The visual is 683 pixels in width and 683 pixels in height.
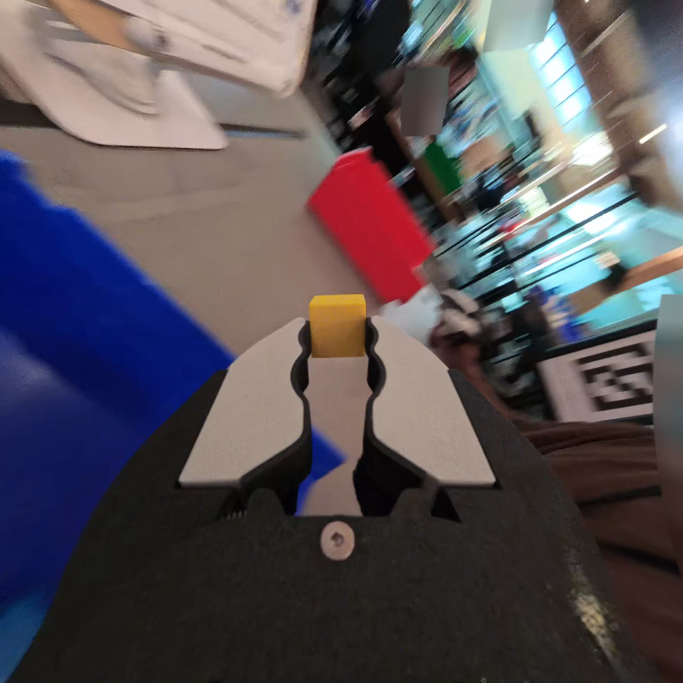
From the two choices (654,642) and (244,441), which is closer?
(244,441)

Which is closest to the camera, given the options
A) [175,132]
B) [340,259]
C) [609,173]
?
[175,132]

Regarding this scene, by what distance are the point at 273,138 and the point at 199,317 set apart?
1.513 ft

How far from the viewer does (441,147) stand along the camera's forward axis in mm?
1598

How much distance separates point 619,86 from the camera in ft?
12.48

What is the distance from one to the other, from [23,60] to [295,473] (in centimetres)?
46.4

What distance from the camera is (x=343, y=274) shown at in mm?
550

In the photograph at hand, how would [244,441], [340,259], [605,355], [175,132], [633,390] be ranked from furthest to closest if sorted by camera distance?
1. [605,355]
2. [633,390]
3. [340,259]
4. [175,132]
5. [244,441]

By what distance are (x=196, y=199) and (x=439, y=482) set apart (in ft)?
1.37

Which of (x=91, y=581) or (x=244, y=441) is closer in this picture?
(x=91, y=581)

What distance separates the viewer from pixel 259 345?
0.10 m

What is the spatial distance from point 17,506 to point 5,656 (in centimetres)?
6.9

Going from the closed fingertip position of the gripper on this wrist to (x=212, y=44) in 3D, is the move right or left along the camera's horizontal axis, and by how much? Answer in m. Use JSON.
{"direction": "left", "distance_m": 0.121}

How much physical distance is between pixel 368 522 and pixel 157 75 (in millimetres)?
580

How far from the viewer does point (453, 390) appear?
0.09 m

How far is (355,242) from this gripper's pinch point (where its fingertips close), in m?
0.47

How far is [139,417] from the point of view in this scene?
226 mm

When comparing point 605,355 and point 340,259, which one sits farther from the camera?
point 605,355

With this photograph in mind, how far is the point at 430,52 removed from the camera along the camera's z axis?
4.04 metres

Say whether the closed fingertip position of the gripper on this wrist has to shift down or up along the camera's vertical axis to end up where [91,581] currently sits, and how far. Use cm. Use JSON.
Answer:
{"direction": "down", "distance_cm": 4.9}

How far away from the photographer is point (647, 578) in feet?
1.00

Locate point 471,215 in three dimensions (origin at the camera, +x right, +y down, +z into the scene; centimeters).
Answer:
(79.9, -77.5, 176.1)

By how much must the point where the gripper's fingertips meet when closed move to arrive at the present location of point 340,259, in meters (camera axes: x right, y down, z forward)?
(0.000, -0.153, 0.425)

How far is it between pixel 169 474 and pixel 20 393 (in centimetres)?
20.9

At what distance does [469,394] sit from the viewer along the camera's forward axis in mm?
84

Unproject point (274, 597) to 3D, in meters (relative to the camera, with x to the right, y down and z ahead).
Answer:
(-0.010, 0.038, 0.043)

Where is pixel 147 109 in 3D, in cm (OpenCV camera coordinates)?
(-23.9, -28.5, 35.2)
